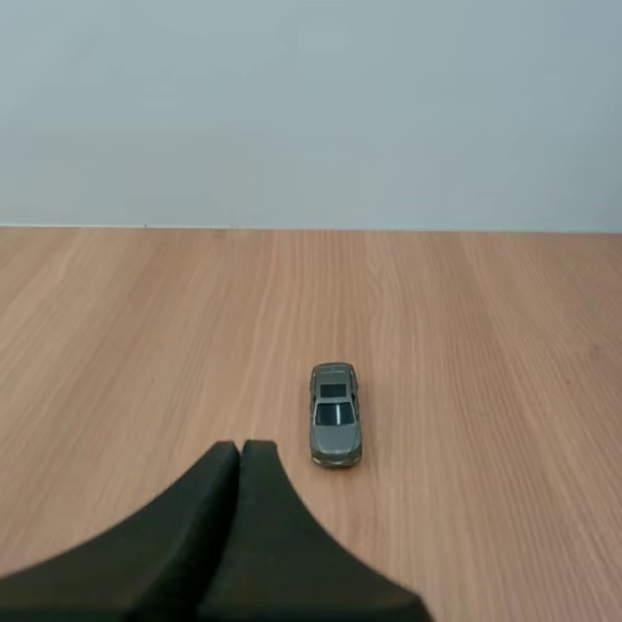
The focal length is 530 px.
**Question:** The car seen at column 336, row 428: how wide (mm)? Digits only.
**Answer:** 24

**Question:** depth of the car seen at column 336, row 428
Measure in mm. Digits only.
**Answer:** 266

